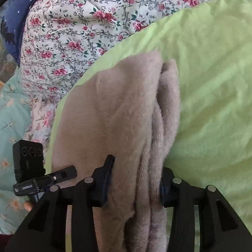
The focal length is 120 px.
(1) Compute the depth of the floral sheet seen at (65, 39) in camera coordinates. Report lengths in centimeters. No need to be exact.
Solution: Approx. 25 centimeters.
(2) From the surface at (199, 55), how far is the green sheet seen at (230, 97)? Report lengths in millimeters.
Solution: Approx. 66 millimeters.
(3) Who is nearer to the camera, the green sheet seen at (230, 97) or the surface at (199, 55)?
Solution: The green sheet seen at (230, 97).
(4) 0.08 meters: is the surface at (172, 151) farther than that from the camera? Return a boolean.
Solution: True
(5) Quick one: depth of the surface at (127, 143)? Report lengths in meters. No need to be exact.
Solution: Approx. 0.10 meters.
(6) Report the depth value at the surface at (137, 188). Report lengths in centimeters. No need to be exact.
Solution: Approx. 8 centimeters.
